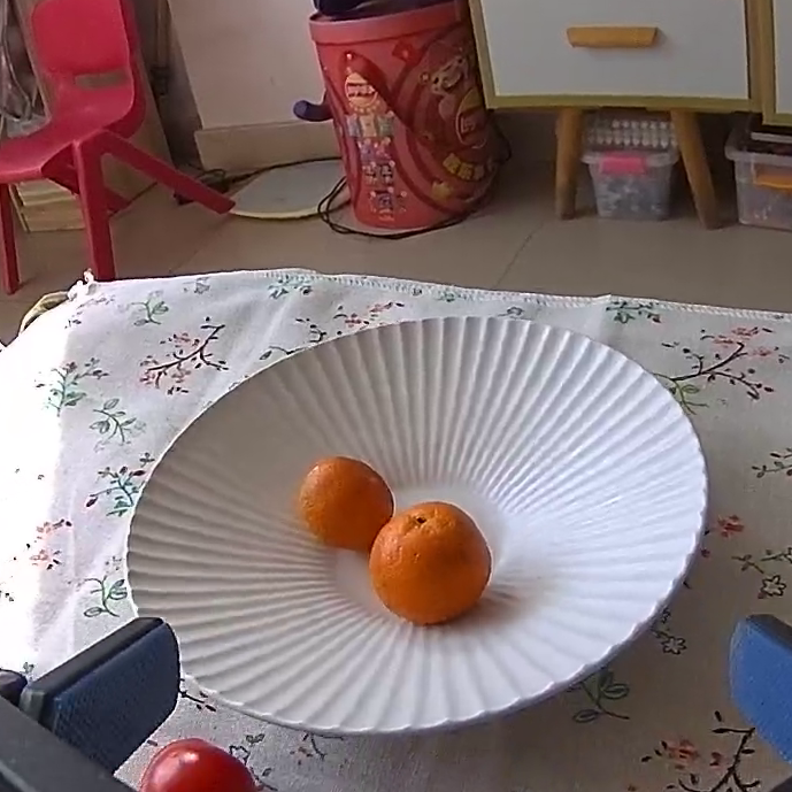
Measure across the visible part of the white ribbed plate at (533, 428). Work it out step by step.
True size ~ 20.5 cm
Edges: (134, 601), (701, 450)
Size in the image = sqrt((701 - 134)**2 + (601 - 450)**2) = 587 px
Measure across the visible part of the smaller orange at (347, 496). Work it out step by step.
True size ~ 3.3 cm
Edges: (319, 538), (368, 466)
Size in the image = sqrt((368 - 319)**2 + (538 - 466)**2) = 87 px
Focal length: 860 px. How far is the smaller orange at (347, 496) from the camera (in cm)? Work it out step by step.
Distance from the camera = focal length * true size / size in the image = 860 * 3.3 / 87 = 32.6 cm
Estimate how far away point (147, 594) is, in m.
0.28
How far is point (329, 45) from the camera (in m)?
1.20
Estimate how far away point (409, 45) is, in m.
1.17
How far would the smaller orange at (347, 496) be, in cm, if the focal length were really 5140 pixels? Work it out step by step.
Distance from the camera = focal length * true size / size in the image = 5140 * 3.3 / 87 = 195.0 cm
